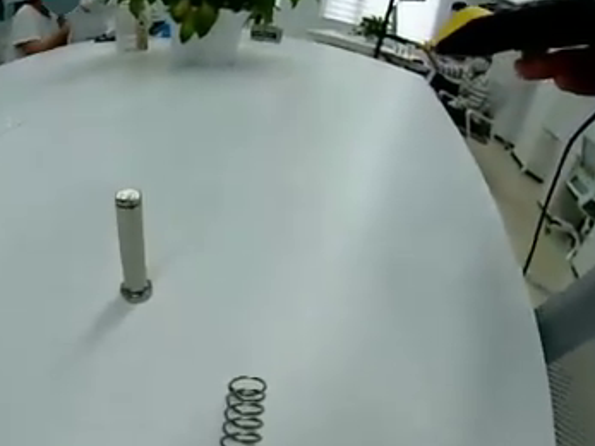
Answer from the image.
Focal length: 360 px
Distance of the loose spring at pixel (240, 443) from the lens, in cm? approx. 11.8 centimetres
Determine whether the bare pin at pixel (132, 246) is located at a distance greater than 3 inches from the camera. yes
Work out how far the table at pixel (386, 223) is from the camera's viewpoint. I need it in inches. approx. 11.2 inches
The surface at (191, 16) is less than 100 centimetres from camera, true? yes
